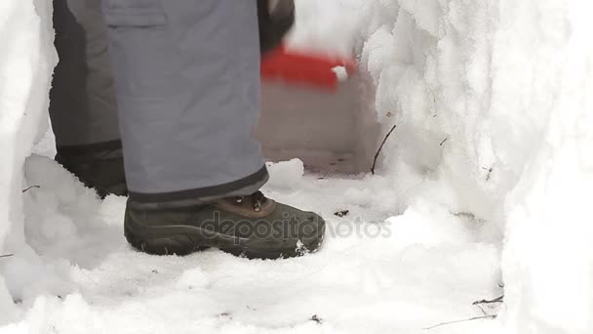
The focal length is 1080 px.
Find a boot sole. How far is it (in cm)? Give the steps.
Pixel: (206, 240)
Opposite edges: (124, 232), (315, 250)
Apparent size = √((315 − 124)² + (250 − 232)²) = 192 px
Actual size ≈ 30.3 cm
Depth = focal length × actual size / apparent size = 1080 × 30.3 / 192 = 170.4 cm
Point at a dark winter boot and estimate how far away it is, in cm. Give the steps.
Pixel: (224, 229)
Opposite edges: (125, 227), (324, 230)
Apparent size = √((324 − 125)² + (230 − 227)²) = 199 px
Actual size ≈ 31.5 cm
Depth = focal length × actual size / apparent size = 1080 × 31.5 / 199 = 171.0 cm
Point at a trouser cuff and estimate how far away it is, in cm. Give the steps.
Pixel: (204, 191)
Opposite edges: (129, 201), (266, 181)
Apparent size = √((266 − 129)² + (201 − 181)²) = 138 px
Actual size ≈ 21.4 cm
Depth = focal length × actual size / apparent size = 1080 × 21.4 / 138 = 167.5 cm
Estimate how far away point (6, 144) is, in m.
1.46
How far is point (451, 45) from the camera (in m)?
1.75
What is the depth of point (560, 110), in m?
1.34
